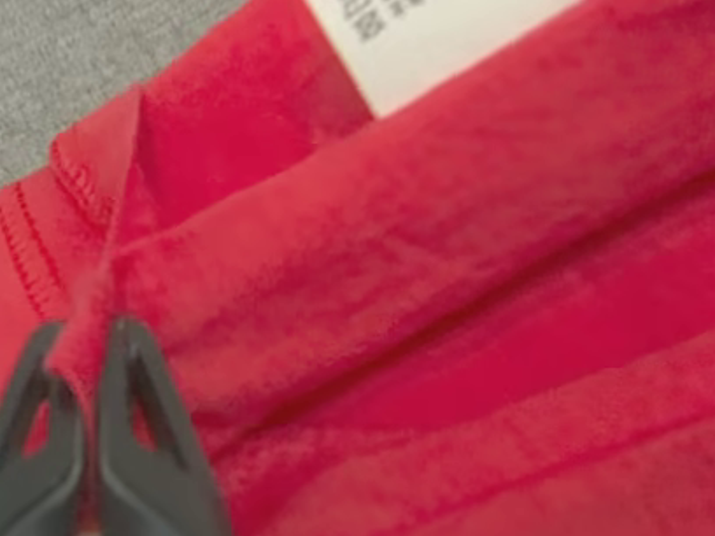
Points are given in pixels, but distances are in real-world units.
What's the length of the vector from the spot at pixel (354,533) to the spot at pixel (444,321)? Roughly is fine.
0.03 m
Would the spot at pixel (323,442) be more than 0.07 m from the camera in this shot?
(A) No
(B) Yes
(B)
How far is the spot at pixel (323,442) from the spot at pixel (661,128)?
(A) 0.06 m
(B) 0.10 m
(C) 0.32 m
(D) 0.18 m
(A)
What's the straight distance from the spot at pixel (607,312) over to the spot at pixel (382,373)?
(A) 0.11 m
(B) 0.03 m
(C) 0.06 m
(B)
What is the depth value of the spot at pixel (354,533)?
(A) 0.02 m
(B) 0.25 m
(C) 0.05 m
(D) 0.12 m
(D)
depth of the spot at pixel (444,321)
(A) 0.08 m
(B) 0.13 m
(B)
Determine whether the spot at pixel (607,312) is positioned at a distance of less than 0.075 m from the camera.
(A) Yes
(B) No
(B)
